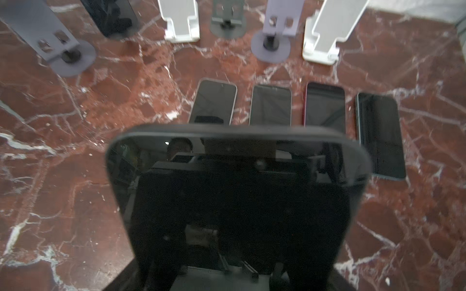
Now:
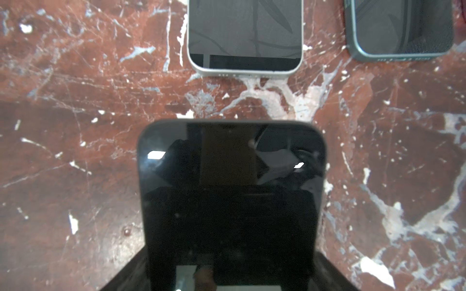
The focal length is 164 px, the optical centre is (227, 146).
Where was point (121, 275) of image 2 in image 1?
on the gripper
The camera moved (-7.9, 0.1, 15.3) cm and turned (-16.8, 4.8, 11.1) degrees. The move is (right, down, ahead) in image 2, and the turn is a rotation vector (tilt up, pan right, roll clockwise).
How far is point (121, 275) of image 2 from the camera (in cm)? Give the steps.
In image 1: it moves with the camera, so can't triangulate
Depth by eye ≈ 6.5 cm
